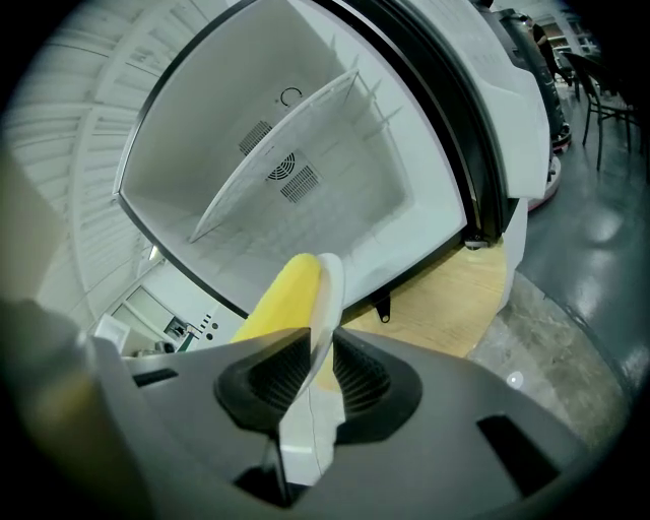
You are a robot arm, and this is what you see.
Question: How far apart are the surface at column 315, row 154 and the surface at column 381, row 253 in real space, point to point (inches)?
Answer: ~10.3 inches

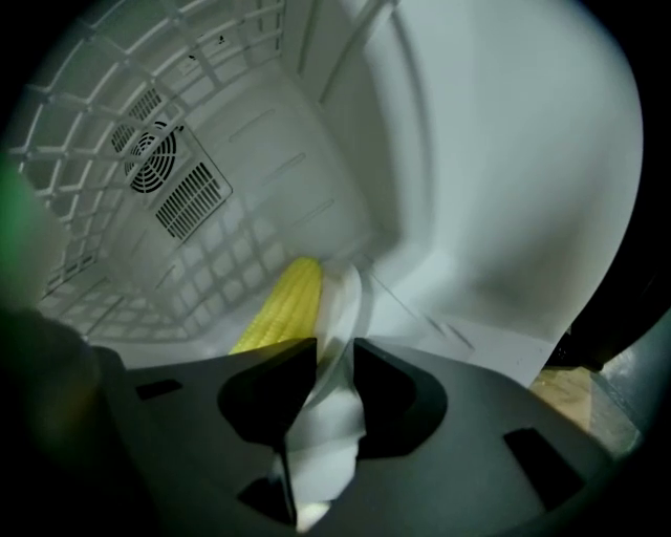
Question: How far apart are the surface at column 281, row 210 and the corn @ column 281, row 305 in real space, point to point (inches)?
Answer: ~4.2 inches

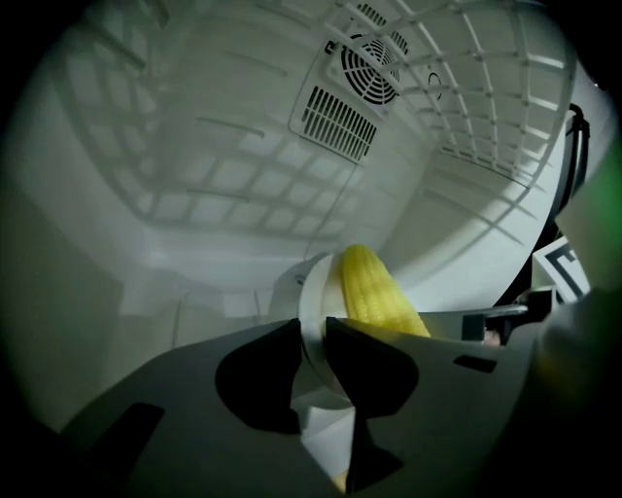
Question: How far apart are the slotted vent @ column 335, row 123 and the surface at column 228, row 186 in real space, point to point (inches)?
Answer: ~4.8 inches

